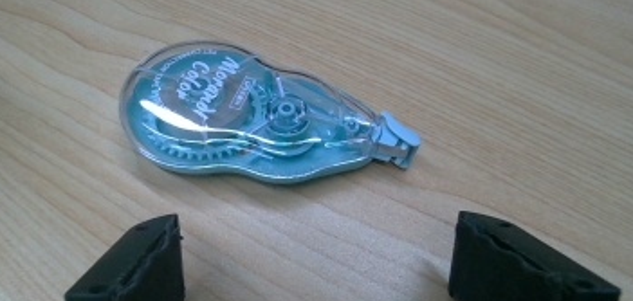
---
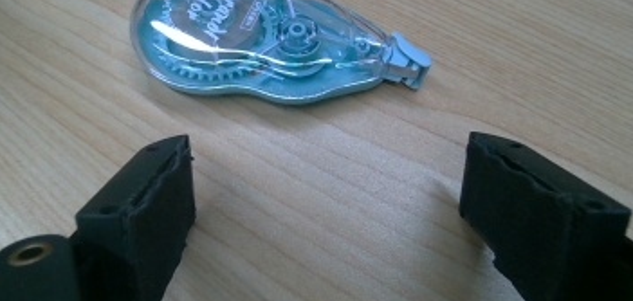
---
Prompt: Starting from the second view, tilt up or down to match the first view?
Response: Up

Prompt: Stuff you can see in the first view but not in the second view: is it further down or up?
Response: Up

